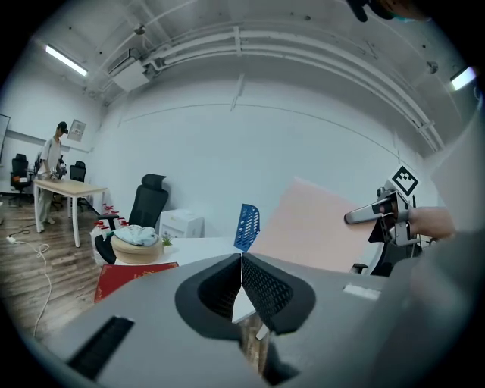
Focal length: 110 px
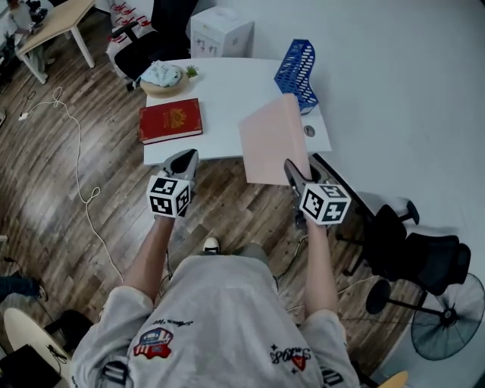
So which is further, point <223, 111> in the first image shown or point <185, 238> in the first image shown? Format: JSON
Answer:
{"estimate": "point <223, 111> in the first image shown"}
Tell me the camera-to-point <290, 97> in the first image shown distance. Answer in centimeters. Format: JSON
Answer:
{"estimate_cm": 107.0}
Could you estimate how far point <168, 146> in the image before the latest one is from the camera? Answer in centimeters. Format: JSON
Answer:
{"estimate_cm": 124.5}
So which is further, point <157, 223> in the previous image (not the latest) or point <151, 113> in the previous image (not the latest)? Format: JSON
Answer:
{"estimate": "point <151, 113> in the previous image (not the latest)"}
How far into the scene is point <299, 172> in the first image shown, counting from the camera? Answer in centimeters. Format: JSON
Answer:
{"estimate_cm": 104.6}
